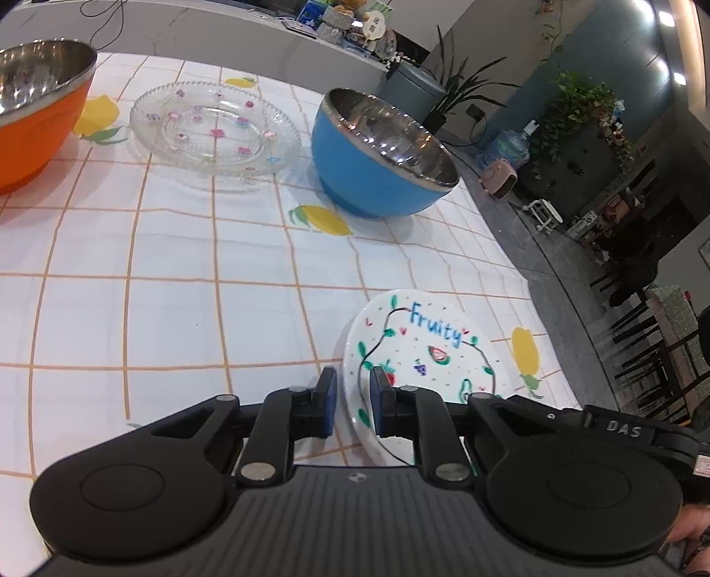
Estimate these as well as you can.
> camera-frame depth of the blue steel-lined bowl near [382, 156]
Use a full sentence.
The blue steel-lined bowl near [382, 156] has a depth from the camera of 20 cm.
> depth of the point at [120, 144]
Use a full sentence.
The point at [120, 144] has a depth from the camera of 18 cm.
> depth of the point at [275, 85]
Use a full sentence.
The point at [275, 85] has a depth from the camera of 35 cm.
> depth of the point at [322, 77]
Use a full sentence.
The point at [322, 77] has a depth from the camera of 124 cm.
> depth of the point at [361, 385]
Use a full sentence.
The point at [361, 385] has a depth from the camera of 18 cm.
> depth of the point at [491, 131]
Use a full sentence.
The point at [491, 131] has a depth from the camera of 209 cm.
